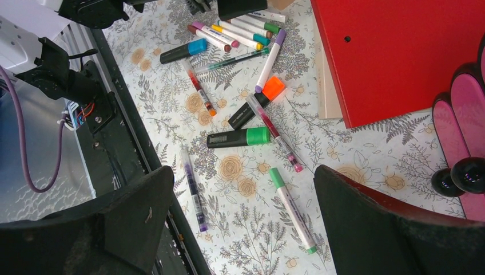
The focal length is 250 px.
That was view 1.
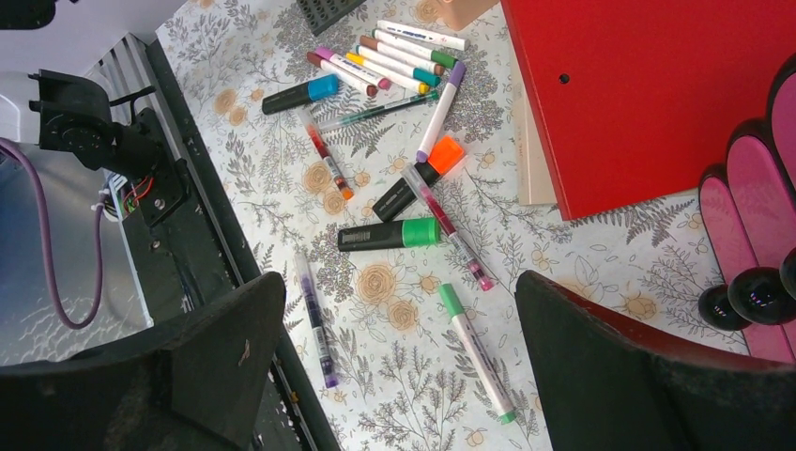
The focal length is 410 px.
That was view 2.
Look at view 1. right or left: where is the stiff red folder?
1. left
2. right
2
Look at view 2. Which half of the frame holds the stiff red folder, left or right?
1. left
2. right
2
